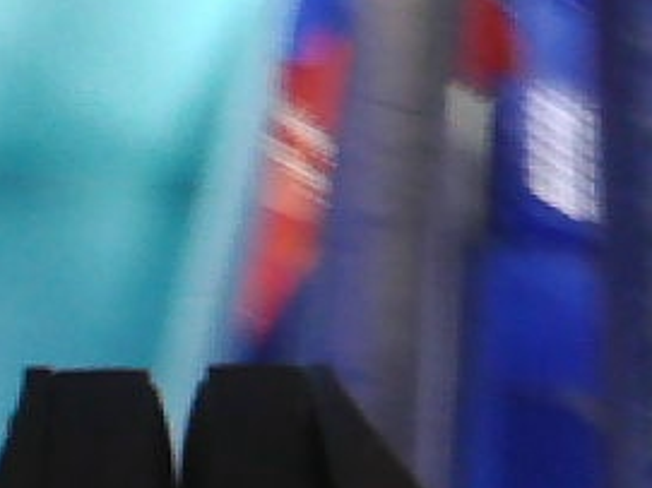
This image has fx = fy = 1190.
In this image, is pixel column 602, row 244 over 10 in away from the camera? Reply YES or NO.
YES

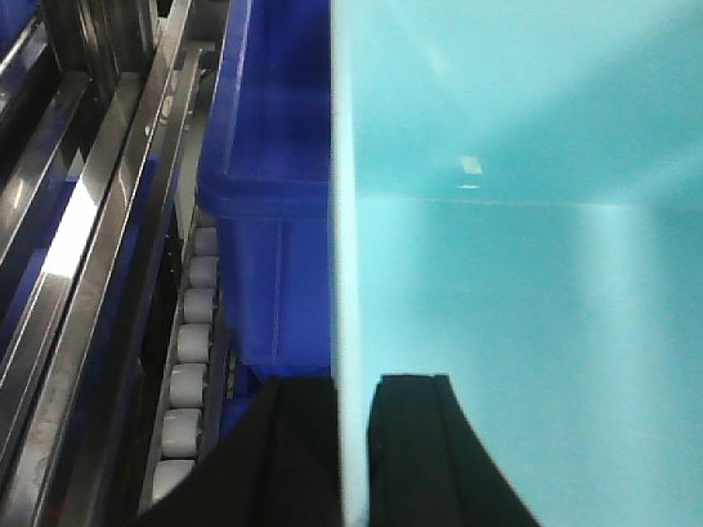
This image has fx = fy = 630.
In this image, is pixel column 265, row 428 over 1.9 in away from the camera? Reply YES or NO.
YES

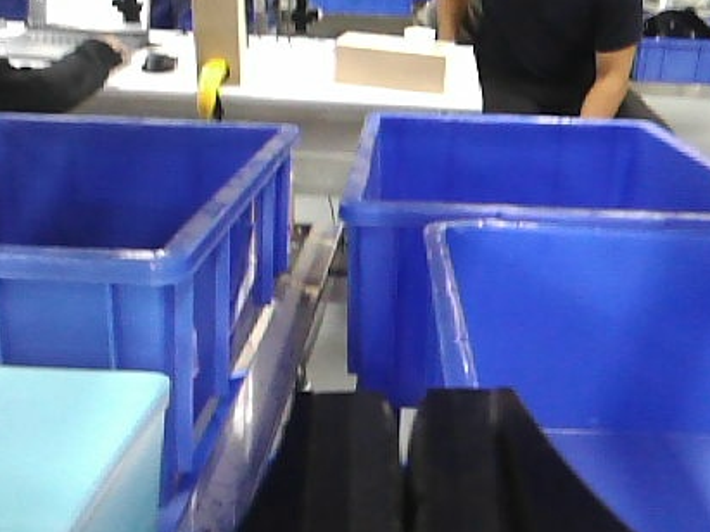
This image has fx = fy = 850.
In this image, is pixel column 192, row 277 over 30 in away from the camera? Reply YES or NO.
NO

